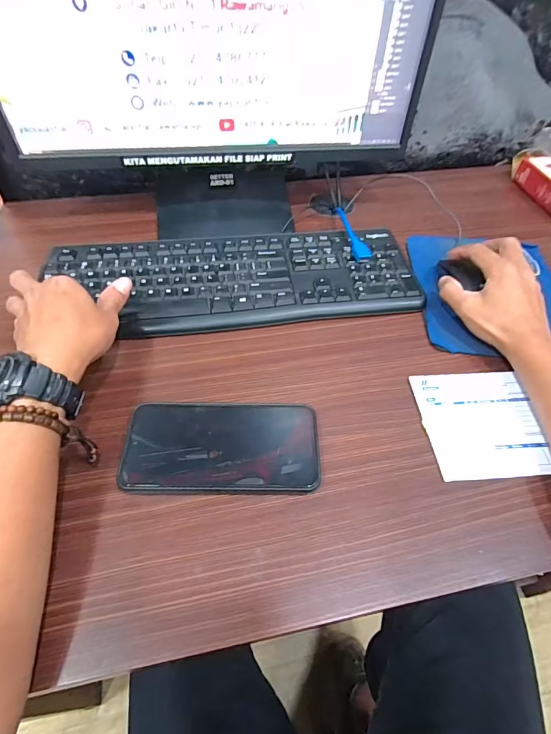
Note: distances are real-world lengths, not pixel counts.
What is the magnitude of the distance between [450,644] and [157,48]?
744 mm

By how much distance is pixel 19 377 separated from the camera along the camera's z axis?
263 millimetres

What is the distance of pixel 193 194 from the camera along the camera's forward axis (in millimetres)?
570

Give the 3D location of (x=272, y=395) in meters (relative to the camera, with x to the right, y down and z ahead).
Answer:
(-0.003, 0.028, 0.374)

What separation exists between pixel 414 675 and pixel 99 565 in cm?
38.9

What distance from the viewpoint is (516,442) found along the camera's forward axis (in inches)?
13.79

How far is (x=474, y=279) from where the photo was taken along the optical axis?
424mm

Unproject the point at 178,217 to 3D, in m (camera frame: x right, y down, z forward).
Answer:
(-0.135, -0.210, 0.543)

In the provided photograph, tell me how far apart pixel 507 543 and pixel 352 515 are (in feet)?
0.385

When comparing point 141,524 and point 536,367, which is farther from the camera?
point 536,367

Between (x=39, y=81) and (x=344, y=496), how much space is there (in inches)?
20.93

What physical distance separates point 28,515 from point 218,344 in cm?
22.5

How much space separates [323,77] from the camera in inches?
17.88

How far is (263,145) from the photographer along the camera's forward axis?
501mm

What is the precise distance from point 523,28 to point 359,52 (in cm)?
32.5

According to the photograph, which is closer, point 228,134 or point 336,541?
point 336,541

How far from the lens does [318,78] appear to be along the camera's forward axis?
0.455 m

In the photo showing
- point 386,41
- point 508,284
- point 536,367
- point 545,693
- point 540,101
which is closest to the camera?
point 536,367

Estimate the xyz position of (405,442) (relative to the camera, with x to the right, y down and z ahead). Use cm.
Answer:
(11.7, 6.7, 34.7)

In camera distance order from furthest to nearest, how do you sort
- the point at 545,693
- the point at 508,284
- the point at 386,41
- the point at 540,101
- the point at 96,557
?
the point at 545,693, the point at 540,101, the point at 386,41, the point at 508,284, the point at 96,557

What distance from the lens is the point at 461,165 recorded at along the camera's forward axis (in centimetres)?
71.7

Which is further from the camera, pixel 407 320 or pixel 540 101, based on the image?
pixel 540 101

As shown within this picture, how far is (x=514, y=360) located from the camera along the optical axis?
37.3cm
